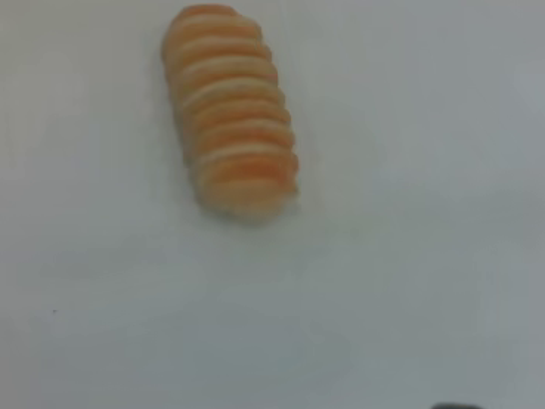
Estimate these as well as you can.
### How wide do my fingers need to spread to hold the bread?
Around 0.062 m.

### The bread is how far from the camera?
Around 0.486 m.

